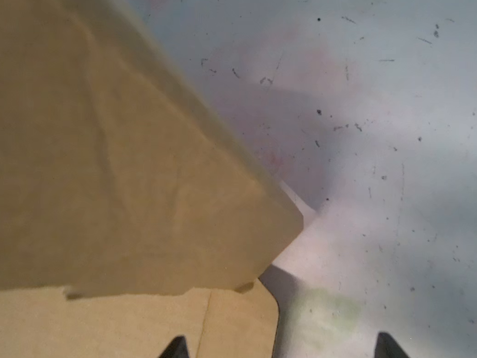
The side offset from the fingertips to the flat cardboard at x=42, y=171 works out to forty-one millimetres left.
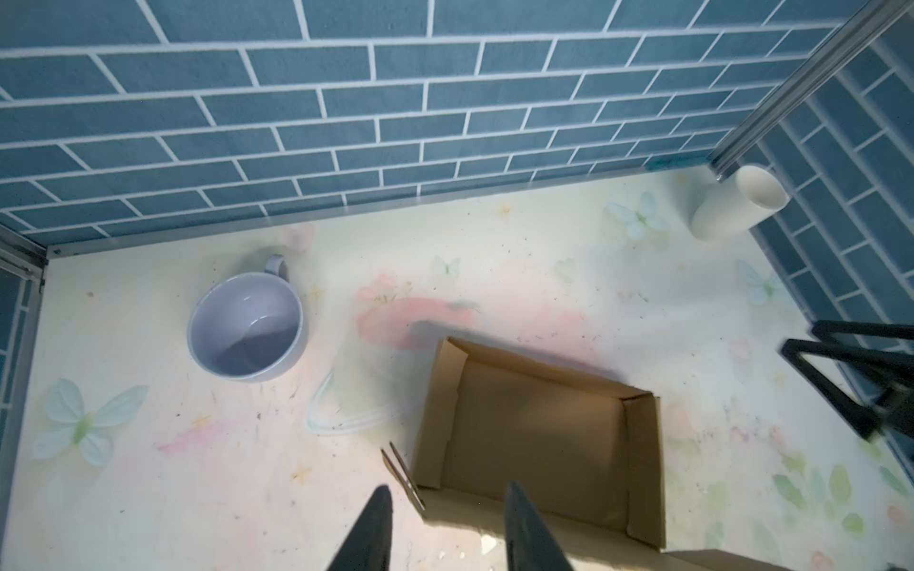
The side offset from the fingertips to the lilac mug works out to two hundred sixty-eight millimetres left.
